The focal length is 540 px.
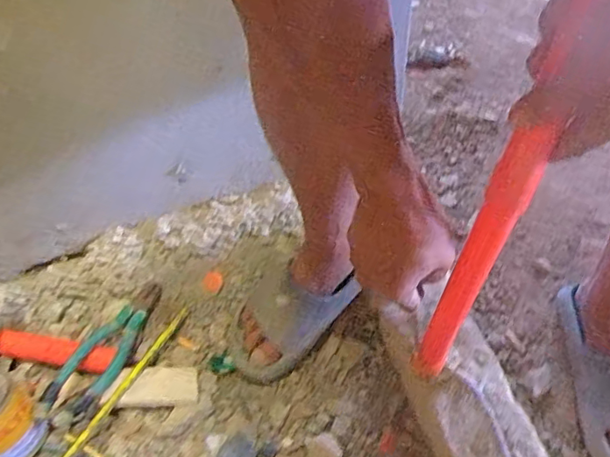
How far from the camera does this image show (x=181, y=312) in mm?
811

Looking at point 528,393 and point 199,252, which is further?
point 199,252

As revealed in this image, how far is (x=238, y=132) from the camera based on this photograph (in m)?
0.783

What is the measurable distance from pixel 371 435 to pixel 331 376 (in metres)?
0.094

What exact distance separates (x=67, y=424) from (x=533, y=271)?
2.241 ft

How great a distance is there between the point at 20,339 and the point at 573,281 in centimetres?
78.7

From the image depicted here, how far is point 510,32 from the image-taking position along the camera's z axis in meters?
1.359

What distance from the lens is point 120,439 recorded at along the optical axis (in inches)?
28.60

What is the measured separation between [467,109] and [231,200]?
1.824 ft

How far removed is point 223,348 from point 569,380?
47.1 centimetres

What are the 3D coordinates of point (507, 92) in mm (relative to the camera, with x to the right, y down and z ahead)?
(439, -297, 1121)

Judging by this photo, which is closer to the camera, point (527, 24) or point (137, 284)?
point (137, 284)

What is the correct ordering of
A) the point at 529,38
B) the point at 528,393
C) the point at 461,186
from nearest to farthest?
the point at 528,393, the point at 461,186, the point at 529,38

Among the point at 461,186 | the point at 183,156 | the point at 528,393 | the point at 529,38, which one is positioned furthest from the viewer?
the point at 529,38

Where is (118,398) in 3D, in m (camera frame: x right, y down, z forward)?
(-0.228, 0.212, 0.730)

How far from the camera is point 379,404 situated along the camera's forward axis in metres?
0.699

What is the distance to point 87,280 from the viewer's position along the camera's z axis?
0.844m

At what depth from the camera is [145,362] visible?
2.508ft

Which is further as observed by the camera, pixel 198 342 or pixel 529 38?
pixel 529 38

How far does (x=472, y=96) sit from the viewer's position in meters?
1.130

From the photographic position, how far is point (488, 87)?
1150 millimetres

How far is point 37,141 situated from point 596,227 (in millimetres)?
849

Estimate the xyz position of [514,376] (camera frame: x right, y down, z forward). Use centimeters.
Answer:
(28.4, 20.0, 70.9)
